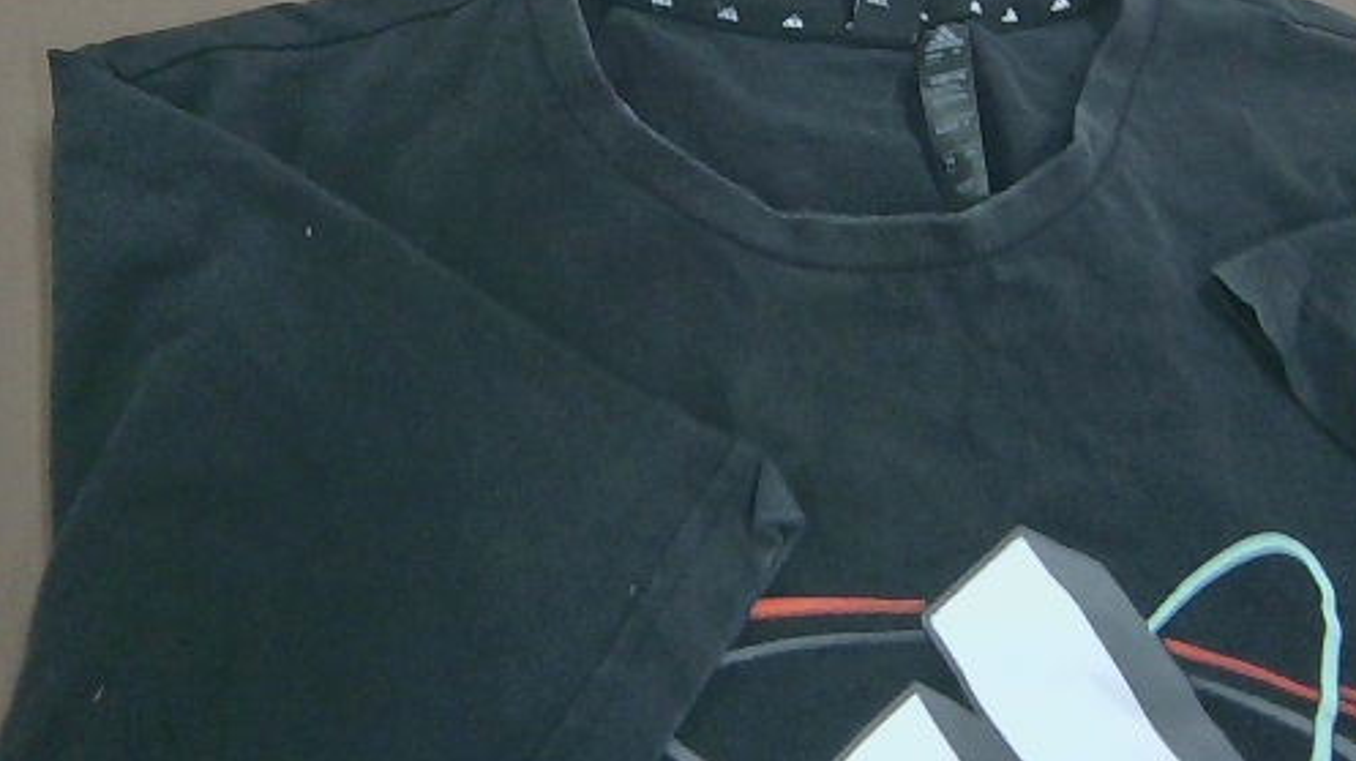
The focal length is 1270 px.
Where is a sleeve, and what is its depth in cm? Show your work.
Pixel: (396, 579)
Endpoints: (56, 456), (795, 531)
Span in pixels = sqrt((795 - 56)**2 + (531 - 456)**2) = 743 px
Real span ~ 17.3 cm
Depth = focal length * real span / span in pixels = 1270 * 17.3 / 743 = 29.6 cm
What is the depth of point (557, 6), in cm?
36.5
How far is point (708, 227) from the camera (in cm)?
34.6
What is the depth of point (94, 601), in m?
0.273
